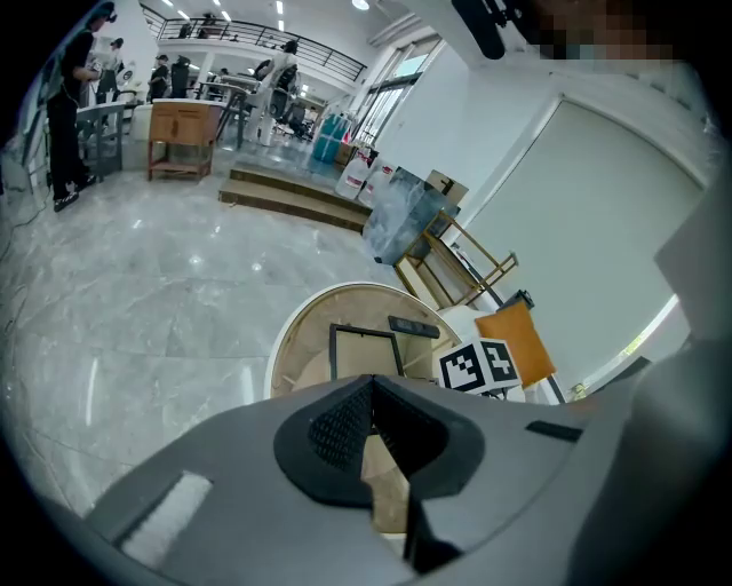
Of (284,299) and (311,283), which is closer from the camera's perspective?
(284,299)

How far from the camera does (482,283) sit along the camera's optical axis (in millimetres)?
1062

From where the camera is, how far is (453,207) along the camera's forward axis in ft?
4.379

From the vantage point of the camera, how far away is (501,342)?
20.1 cm

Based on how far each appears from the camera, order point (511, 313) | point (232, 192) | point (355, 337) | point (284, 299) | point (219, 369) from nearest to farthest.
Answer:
point (355, 337)
point (219, 369)
point (284, 299)
point (511, 313)
point (232, 192)

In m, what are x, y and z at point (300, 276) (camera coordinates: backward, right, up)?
(-1.001, -0.408, 0.084)

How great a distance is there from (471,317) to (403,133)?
2.853 m

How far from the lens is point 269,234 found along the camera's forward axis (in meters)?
1.114

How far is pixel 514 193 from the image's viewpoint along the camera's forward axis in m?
1.168

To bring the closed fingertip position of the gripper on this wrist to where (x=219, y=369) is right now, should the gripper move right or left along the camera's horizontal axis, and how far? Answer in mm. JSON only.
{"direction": "left", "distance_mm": 558}

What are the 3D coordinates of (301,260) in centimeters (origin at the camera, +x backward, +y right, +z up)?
(-109.9, -44.3, 20.0)

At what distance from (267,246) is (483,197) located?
1903mm

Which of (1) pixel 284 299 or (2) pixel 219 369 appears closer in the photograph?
(2) pixel 219 369

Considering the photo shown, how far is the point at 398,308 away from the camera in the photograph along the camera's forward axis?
54.3 centimetres

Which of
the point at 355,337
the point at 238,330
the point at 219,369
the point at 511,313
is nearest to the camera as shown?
the point at 355,337

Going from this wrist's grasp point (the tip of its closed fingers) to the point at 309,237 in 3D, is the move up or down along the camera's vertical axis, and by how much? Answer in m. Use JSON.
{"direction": "up", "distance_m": 0.484}

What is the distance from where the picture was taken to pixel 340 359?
307 mm

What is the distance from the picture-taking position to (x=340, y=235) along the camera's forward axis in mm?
1597

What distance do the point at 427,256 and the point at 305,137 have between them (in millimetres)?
5846

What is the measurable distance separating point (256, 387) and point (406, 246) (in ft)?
4.846

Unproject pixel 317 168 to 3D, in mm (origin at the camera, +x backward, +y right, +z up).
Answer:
(-2054, -698, 1688)

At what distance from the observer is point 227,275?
0.744 meters

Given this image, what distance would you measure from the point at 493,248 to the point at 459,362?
1.648 m

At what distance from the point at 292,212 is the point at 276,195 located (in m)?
0.234

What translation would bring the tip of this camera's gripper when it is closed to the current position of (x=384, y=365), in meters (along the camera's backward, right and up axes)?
(-0.219, 0.026, -0.098)

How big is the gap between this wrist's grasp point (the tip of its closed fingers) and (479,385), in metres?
0.142

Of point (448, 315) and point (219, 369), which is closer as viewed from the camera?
point (219, 369)
